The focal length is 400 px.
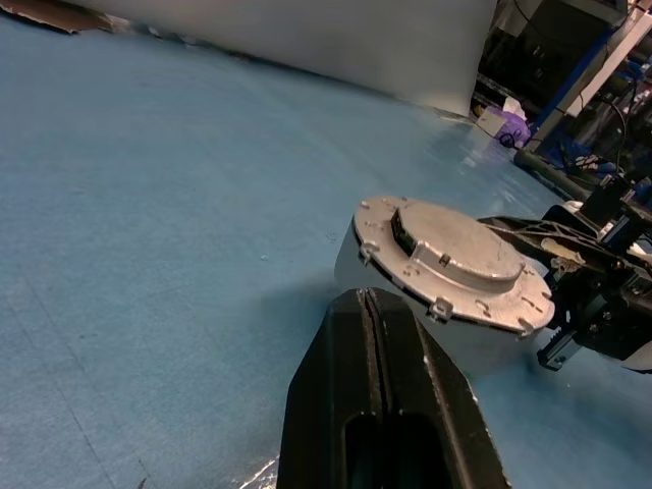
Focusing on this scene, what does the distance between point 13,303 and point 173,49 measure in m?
0.38

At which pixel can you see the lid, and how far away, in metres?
(448,254), 0.149 metres

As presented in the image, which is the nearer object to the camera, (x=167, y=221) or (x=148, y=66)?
(x=167, y=221)

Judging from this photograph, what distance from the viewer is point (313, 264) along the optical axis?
23.8 centimetres

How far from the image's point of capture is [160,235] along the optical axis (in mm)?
196

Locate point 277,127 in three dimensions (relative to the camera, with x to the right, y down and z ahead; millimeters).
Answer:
(-51, -123, 391)

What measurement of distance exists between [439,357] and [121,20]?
19.14 inches

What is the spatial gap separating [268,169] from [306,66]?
0.38 meters

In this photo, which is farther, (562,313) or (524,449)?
(562,313)

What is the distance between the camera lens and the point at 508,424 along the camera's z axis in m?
0.21

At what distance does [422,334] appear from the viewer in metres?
0.08

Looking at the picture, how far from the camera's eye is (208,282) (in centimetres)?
18.7

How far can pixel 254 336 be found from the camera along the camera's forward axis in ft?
0.57

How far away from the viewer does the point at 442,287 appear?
141mm

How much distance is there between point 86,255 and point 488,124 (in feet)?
3.73

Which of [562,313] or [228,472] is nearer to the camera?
[228,472]

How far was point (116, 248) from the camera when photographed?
0.18 metres

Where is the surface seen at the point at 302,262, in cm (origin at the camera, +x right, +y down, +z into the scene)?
(-1.6, 0.6, 23.5)
